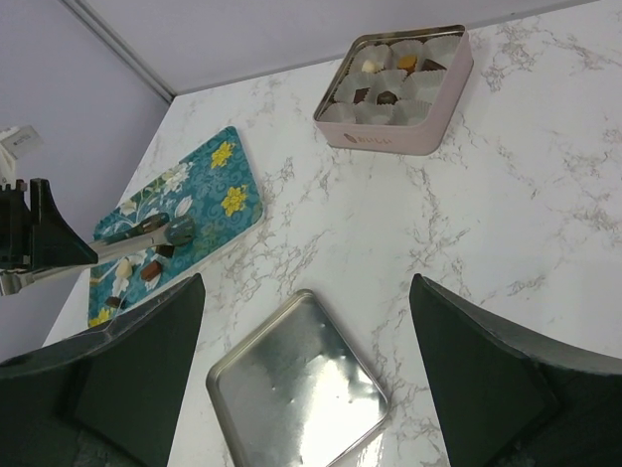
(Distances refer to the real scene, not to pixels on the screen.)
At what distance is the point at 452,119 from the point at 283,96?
342 mm

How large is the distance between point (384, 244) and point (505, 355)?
16.12 inches

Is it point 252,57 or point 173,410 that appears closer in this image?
point 173,410

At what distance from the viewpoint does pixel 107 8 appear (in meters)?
0.799

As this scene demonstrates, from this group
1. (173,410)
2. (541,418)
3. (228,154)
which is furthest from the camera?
(228,154)

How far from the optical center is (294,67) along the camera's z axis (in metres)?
0.789

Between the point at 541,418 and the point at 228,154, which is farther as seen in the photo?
the point at 228,154

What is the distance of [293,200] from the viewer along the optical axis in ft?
1.948

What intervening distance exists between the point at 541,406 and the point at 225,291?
536 mm

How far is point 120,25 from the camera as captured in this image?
0.833m

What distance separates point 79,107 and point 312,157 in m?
0.565

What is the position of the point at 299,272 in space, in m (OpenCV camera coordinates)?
(-0.015, 0.053, 0.524)

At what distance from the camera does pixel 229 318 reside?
54.4 cm

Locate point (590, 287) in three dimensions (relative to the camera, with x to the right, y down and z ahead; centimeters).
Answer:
(26.0, 5.0, 35.7)

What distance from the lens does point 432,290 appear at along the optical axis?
0.123 meters

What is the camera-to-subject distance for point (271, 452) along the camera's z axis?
0.423 metres

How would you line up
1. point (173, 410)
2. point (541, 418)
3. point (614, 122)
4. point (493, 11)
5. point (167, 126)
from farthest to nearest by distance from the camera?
point (167, 126) → point (493, 11) → point (614, 122) → point (173, 410) → point (541, 418)

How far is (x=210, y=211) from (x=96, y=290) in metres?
0.273

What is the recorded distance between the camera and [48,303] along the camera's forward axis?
0.798 meters

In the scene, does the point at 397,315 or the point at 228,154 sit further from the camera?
the point at 228,154

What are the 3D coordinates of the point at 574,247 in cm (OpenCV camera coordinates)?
(26.0, 1.4, 37.9)

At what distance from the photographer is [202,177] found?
0.727 m

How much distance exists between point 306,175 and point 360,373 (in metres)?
0.311
